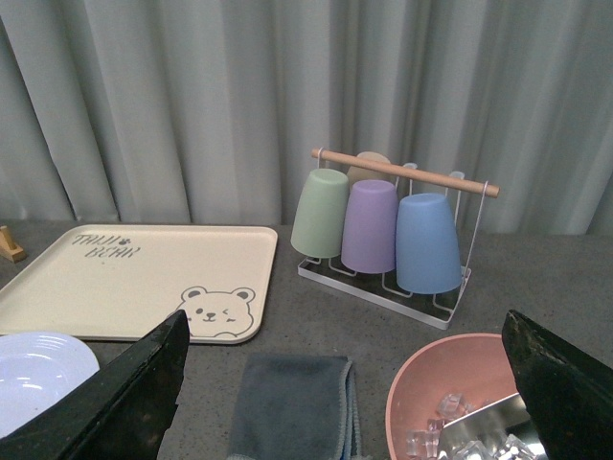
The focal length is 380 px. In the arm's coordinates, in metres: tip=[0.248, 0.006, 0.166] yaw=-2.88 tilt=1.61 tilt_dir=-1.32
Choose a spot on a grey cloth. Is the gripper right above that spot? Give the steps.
Grey cloth: at (292, 407)
Where the gripper would land: below the picture
Error right in the picture ≈ -0.029 m
Error up in the picture ≈ 0.179 m
Picture right, in the arm's axes = (cos(yaw), sin(yaw)) = (cos(-2.88), sin(-2.88)) = (-0.966, -0.259)
Picture up, in the arm's axes = (-sin(yaw), cos(yaw)) = (0.259, -0.966)
Move = error right * picture right + error up * picture up = -0.029 * (-0.966, -0.259) + 0.179 * (0.259, -0.966) = (0.074, -0.165) m
Target = tip + move = (0.248, 0.006) + (0.074, -0.165) = (0.322, -0.159) m
Length of the move = sqrt(0.074^2 + (-0.165)^2) = 0.181 m
Lined up (within 0.02 m)? 0.181 >= 0.02, so no
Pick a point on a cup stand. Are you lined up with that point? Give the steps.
Cup stand: at (383, 300)
Where the gripper would land: below the picture
Error right in the picture ≈ 0.091 m
Error up in the picture ≈ 0.345 m
Picture right, in the arm's axes = (cos(yaw), sin(yaw)) = (cos(-2.88), sin(-2.88)) = (-0.966, -0.259)
Picture up, in the arm's axes = (-sin(yaw), cos(yaw)) = (0.259, -0.966)
Move = error right * picture right + error up * picture up = 0.091 * (-0.966, -0.259) + 0.345 * (0.259, -0.966) = (0.001, -0.357) m
Target = tip + move = (0.248, 0.006) + (0.001, -0.357) = (0.249, -0.351) m
Length of the move = sqrt(0.001^2 + (-0.357)^2) = 0.357 m
Lined up (within 0.02 m)? 0.357 >= 0.02, so no
